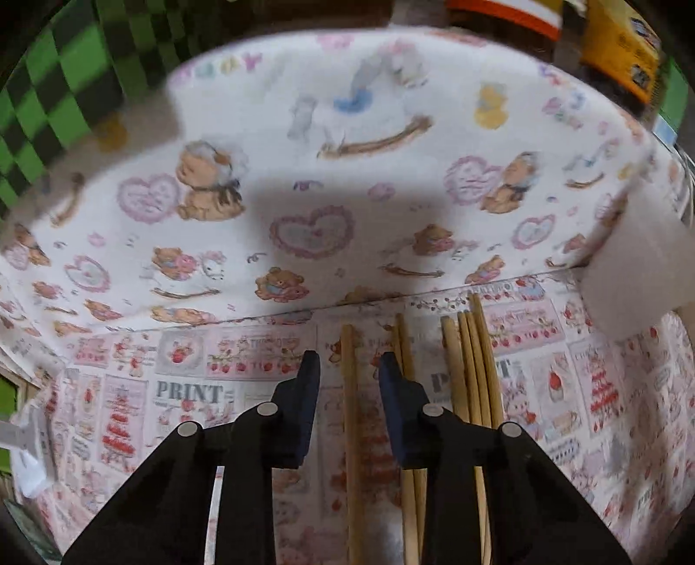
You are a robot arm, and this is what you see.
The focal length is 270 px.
Depth check: which is nearer the camera, the printed cloth near (304, 144) or point (392, 312)? -> The printed cloth near (304, 144) is nearer.
Is point (250, 95) farther from the camera than point (223, 343)? -> no
From this vantage point, how far off is point (141, 412)? -> It's about 129 millimetres away.
